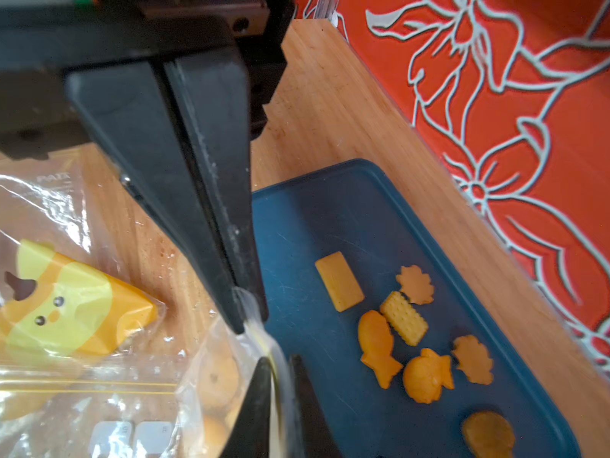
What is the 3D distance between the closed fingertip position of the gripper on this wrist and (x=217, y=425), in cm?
16.6

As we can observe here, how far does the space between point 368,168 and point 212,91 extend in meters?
0.347

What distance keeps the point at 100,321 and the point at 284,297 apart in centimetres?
16.5

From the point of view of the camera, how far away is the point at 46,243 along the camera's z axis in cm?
19.3

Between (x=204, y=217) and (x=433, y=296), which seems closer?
(x=204, y=217)

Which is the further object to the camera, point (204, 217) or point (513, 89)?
point (513, 89)

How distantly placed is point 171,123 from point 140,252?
239mm

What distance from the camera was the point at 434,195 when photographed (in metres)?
0.414

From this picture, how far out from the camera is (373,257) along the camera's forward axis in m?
0.325

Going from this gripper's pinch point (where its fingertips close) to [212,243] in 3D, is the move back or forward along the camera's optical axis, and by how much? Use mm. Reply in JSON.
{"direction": "back", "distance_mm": 18}

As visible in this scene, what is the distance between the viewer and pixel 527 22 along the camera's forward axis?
344 mm

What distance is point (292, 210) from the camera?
0.324 meters

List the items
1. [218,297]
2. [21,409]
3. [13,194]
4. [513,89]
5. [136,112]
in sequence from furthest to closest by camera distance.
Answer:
[513,89] > [13,194] > [21,409] > [218,297] > [136,112]

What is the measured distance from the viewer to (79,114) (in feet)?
0.185

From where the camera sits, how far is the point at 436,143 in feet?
1.577

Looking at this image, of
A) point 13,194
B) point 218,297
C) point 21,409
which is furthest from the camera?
point 13,194

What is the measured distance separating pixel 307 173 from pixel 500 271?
0.294 m

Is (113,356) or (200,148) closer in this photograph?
(200,148)

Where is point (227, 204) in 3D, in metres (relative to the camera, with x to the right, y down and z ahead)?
(-0.024, -0.007, 0.076)

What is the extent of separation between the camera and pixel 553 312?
37.4 centimetres

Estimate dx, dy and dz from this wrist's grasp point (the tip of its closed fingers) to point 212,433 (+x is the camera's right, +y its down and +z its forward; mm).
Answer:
(-67, 107, 111)

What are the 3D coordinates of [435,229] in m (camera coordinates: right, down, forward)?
(0.181, 0.000, 0.382)

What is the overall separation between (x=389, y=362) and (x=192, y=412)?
18.6 centimetres

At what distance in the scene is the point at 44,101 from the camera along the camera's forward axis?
5.7cm

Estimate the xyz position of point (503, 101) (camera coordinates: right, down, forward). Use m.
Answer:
(0.275, -0.167, 0.385)

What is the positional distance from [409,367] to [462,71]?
1.338 ft

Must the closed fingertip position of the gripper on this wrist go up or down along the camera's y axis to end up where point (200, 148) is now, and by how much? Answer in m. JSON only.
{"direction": "up", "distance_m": 0.070}
